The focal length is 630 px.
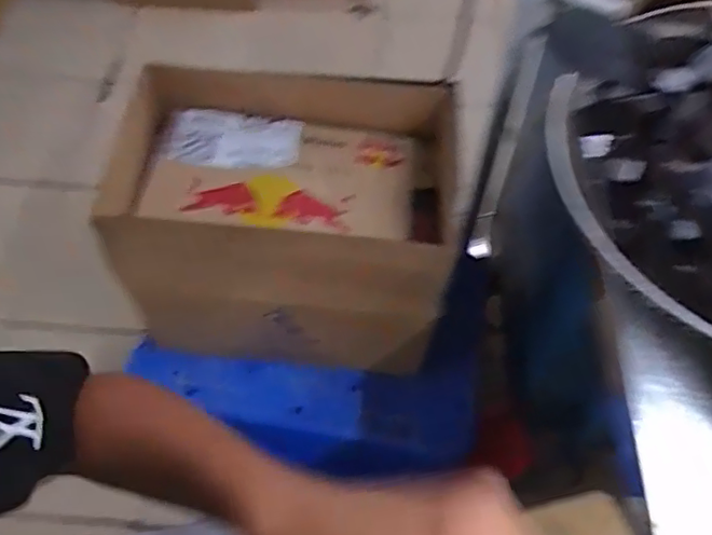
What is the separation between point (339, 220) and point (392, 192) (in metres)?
0.088

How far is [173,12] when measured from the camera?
1976mm

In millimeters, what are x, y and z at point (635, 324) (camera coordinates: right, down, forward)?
(241, 49, 544)

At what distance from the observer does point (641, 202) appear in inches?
20.19

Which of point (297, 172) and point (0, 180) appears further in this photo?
point (0, 180)

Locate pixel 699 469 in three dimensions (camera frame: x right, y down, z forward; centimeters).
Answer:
(26.9, 15.8, 49.4)

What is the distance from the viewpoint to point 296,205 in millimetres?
898

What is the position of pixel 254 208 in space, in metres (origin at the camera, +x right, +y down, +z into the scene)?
(-0.143, -0.083, 0.887)

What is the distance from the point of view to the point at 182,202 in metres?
0.913

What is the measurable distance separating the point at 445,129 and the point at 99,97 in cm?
126.4

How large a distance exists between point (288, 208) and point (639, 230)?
49.0 cm

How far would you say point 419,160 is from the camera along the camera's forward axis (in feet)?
3.101

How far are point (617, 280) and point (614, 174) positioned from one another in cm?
9.2

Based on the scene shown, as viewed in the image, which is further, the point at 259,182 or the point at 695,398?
the point at 259,182

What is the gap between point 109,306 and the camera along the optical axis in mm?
979

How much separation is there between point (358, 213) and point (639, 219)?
0.441 meters

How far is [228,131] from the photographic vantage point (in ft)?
3.140

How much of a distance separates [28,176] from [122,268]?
1013 millimetres

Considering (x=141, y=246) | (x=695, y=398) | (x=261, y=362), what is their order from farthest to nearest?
(x=261, y=362) → (x=141, y=246) → (x=695, y=398)

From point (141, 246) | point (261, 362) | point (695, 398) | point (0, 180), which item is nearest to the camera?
point (695, 398)

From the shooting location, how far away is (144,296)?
0.893 meters

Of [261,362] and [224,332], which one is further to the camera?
[261,362]

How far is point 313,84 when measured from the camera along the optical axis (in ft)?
3.106
